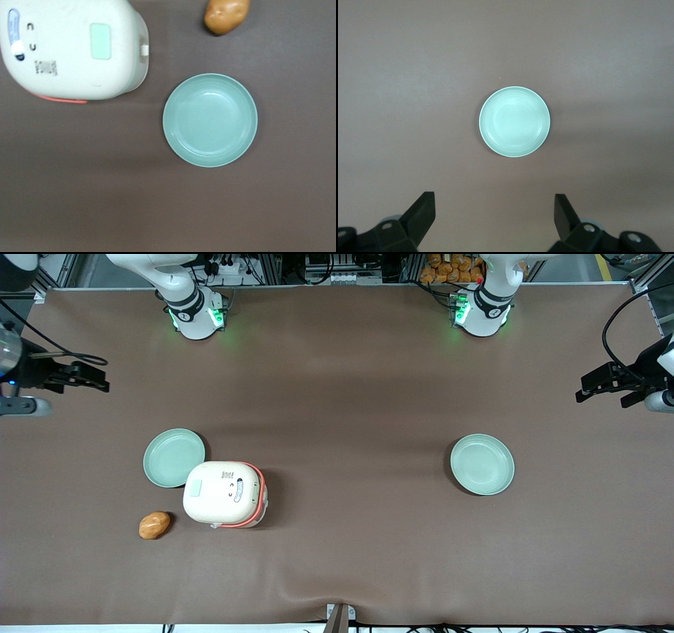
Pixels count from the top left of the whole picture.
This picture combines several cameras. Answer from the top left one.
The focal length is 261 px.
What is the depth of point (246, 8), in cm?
45.9
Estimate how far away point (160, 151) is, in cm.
58.7
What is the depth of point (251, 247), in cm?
66.2
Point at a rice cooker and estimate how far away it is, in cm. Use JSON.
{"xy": [70, 48], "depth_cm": 35.3}
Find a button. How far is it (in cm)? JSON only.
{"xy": [101, 42], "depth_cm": 35.1}
